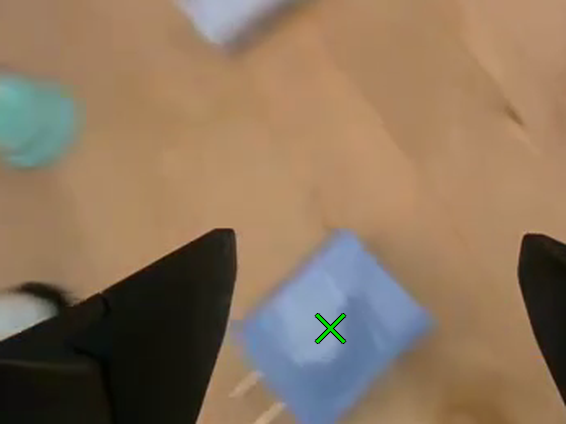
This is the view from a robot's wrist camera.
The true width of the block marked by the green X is 5.6 cm.
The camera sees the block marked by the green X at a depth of 17.8 cm.
